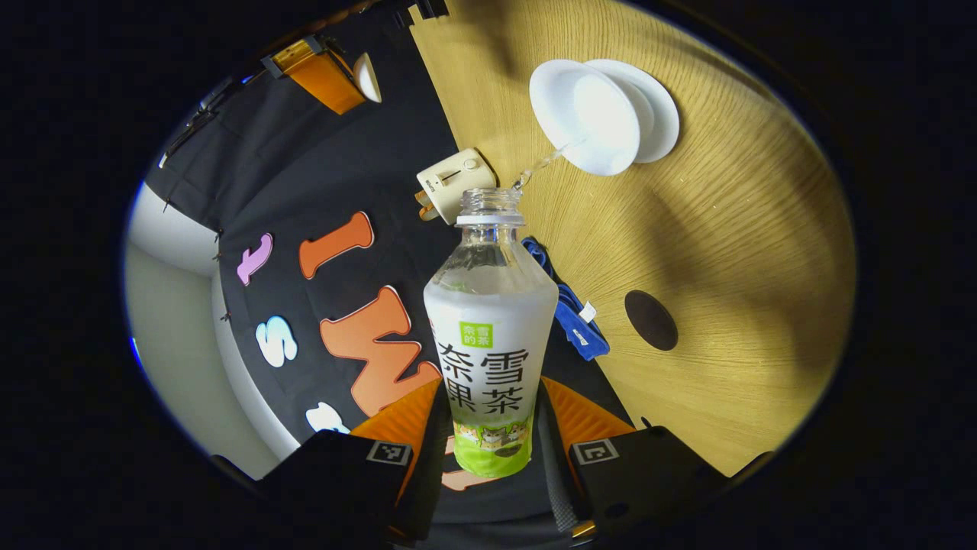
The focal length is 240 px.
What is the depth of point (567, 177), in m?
0.25
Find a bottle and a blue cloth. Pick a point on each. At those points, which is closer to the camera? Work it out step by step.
Bottle: pixel (490, 291), depth ≈ 8.4 cm
Blue cloth: pixel (585, 337), depth ≈ 52.1 cm
Compare the depths: 8.4 < 52.1
Closer to the camera: bottle
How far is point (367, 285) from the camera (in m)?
0.66
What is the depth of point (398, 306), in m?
0.64
